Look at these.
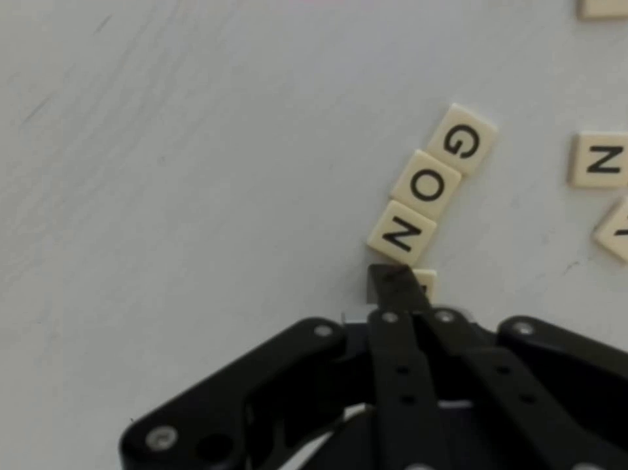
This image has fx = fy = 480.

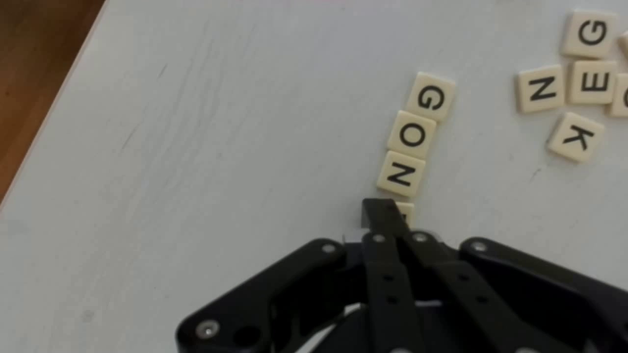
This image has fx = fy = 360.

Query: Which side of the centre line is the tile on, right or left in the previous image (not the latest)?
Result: right
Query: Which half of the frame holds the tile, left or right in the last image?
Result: right
